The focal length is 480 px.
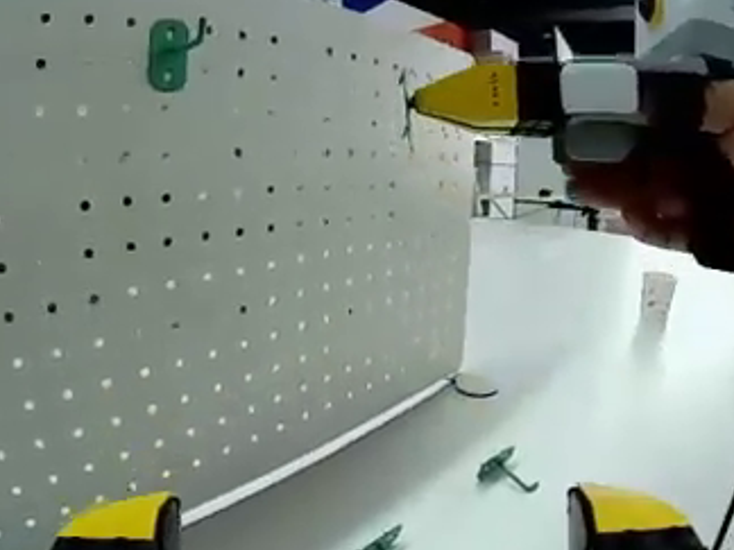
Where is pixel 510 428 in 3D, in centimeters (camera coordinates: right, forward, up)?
(14.2, 44.4, -15.3)

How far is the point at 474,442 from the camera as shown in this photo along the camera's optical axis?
422mm

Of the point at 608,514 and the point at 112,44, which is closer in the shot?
the point at 608,514

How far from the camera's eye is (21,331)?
205 mm

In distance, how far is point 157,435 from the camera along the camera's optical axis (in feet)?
0.912

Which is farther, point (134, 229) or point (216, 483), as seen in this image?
point (216, 483)

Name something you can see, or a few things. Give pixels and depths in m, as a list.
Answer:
- table (544, 469): 0.373 m

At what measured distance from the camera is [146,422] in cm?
27.0

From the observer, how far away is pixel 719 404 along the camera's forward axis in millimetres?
445

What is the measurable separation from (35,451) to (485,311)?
71.8 centimetres

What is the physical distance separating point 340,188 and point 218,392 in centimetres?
17.6

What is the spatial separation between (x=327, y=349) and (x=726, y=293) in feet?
3.427

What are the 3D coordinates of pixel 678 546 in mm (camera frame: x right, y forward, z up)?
(62, 69, -54)

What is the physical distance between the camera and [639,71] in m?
0.157

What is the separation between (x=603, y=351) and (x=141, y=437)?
600 millimetres

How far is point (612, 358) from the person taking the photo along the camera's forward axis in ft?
1.968

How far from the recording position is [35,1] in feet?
0.565
